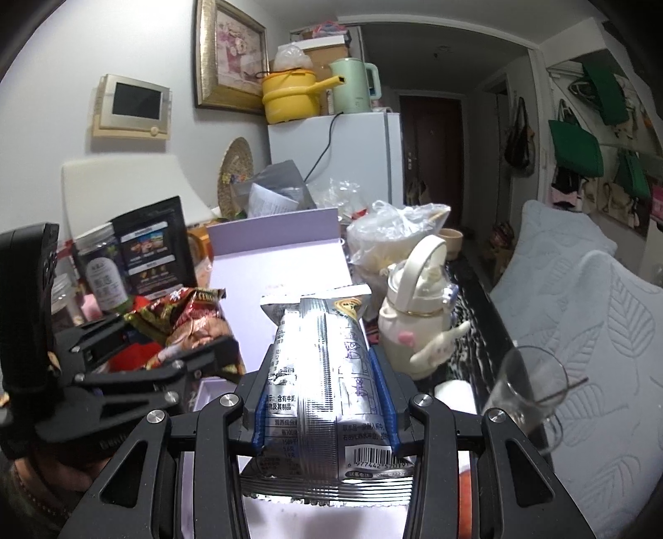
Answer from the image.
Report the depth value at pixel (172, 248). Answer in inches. 13.4in
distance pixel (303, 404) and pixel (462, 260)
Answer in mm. 731mm
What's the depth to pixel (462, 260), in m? 0.674m
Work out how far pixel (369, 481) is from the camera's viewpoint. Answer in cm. 6.4cm
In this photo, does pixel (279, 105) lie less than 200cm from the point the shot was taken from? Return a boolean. True
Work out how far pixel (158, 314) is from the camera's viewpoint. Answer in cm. 15.0cm
